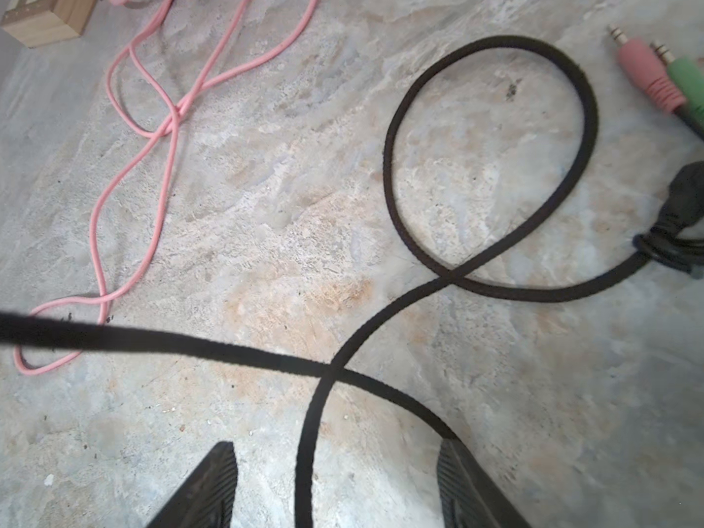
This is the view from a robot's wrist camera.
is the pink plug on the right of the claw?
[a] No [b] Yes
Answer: b
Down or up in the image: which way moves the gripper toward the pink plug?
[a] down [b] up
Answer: b
